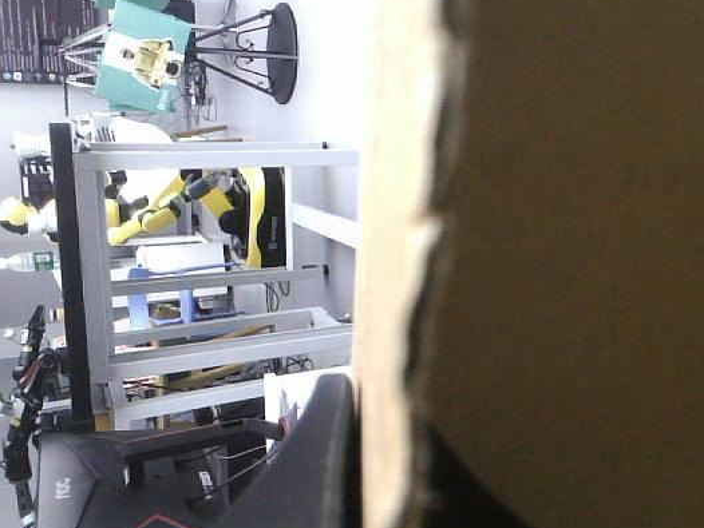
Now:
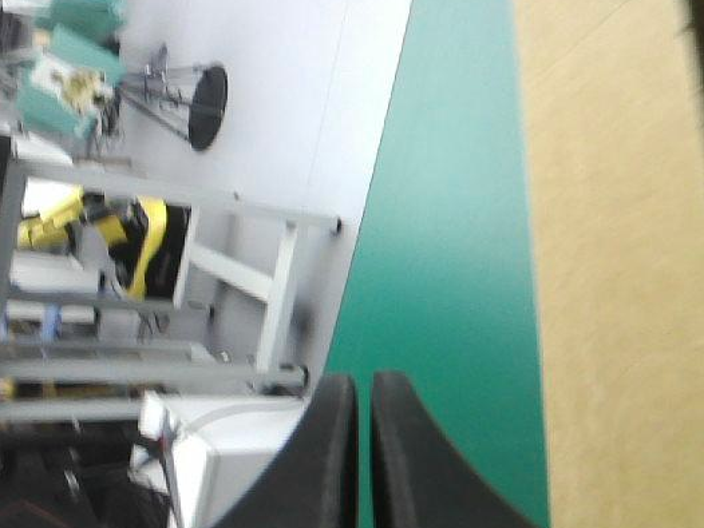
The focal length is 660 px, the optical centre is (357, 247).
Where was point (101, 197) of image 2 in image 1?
[198, 171]
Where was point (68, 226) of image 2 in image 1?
[173, 206]
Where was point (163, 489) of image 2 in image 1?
hidden
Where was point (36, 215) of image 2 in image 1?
[145, 200]
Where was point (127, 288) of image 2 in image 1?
[245, 258]
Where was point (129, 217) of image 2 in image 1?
[230, 186]
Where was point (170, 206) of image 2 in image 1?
[265, 167]
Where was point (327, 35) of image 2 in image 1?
out of view
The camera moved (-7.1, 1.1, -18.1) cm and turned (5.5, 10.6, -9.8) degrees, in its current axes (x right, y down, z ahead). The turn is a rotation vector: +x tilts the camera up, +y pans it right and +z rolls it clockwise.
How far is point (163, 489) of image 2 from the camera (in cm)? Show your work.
Same point in image 1: hidden, so can't triangulate
Depth ~ 161.7 cm
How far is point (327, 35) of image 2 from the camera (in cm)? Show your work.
Same point in image 1: out of view, so can't triangulate
Depth ~ 264.9 cm
